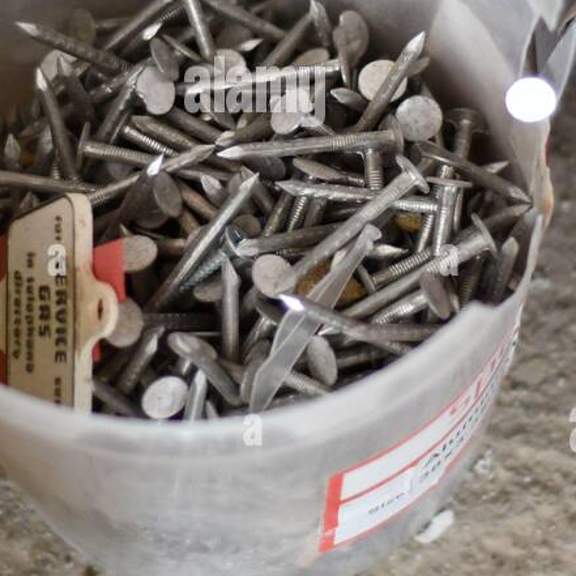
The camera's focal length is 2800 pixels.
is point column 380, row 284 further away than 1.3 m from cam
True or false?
False.
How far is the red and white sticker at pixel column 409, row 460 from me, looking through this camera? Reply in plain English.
That's 0.547 m.
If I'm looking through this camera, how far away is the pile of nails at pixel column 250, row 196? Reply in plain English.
I'd estimate 0.570 m.
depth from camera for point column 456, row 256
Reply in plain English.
Roughly 0.554 m from the viewpoint.
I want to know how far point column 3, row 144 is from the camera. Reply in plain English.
Roughly 0.603 m from the viewpoint.
